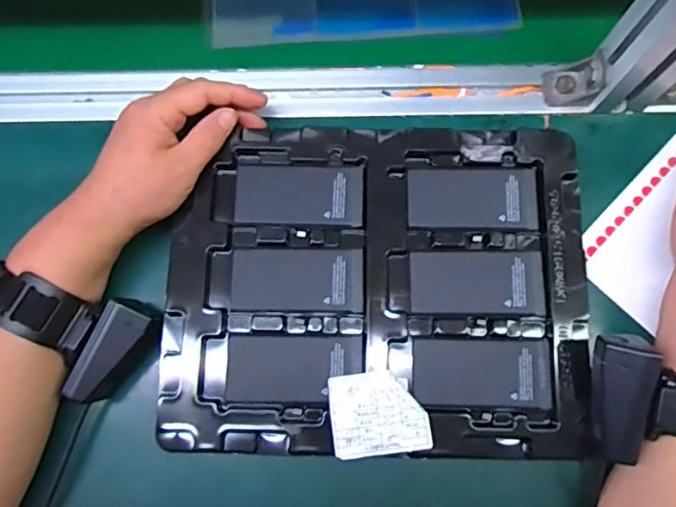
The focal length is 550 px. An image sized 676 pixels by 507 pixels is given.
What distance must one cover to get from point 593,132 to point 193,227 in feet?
0.993

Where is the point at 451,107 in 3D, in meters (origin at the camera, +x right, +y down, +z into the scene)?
(0.087, -0.113, 0.428)

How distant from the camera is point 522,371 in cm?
35.6

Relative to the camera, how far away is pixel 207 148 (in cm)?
36.9

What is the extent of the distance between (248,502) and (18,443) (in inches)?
5.87

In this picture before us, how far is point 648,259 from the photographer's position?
39.7cm

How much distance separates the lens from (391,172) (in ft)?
1.259

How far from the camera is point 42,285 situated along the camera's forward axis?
341 millimetres

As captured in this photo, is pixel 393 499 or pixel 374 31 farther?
pixel 374 31

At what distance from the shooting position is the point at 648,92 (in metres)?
0.391

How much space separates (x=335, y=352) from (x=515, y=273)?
13.1cm

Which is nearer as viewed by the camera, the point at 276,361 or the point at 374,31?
the point at 276,361

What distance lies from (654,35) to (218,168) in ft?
0.957

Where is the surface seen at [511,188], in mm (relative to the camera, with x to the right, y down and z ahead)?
(119, -45, 381)

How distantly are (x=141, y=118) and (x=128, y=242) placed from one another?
3.36 inches

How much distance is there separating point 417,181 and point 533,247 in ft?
0.295

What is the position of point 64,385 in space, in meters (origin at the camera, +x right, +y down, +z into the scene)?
(-0.173, 0.084, 0.351)

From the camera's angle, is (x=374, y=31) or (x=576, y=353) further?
(x=374, y=31)

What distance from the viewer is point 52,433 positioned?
362mm

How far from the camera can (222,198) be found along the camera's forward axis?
1.251 ft

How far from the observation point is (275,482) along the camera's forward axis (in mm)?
372
